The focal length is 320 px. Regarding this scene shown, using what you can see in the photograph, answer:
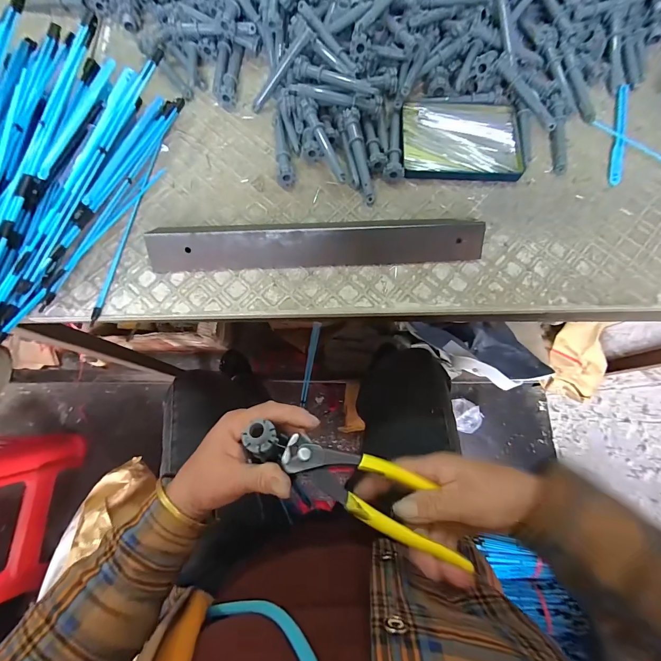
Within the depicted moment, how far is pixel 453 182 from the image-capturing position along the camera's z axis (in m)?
0.348

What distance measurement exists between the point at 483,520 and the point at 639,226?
0.337m

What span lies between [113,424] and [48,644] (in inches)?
35.56

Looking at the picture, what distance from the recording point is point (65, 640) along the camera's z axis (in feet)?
0.752

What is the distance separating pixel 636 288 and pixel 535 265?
3.84 inches

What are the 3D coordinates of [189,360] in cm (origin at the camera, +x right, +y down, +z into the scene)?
(-44.4, 9.6, 101.8)

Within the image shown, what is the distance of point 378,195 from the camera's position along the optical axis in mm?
341

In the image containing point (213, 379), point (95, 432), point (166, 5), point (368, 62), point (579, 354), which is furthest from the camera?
point (95, 432)

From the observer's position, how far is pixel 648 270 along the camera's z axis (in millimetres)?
320

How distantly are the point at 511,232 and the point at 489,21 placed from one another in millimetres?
244

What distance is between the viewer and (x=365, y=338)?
98.4cm

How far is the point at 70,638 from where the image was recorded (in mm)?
231

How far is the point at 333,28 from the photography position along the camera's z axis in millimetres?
356

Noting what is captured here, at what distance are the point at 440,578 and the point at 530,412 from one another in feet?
3.209

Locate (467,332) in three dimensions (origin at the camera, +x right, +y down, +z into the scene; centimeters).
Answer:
(42.7, 0.7, 100.8)

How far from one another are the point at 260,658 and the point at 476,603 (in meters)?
0.170

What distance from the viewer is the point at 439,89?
0.363 metres

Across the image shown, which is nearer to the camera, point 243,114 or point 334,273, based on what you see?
point 334,273

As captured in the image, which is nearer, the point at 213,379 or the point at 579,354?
the point at 213,379

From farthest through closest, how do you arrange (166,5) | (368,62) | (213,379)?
(213,379), (166,5), (368,62)

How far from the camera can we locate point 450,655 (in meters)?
0.179

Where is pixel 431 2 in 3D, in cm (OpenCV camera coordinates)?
(11.1, -36.1, 35.6)

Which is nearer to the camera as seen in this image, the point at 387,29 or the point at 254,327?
the point at 387,29
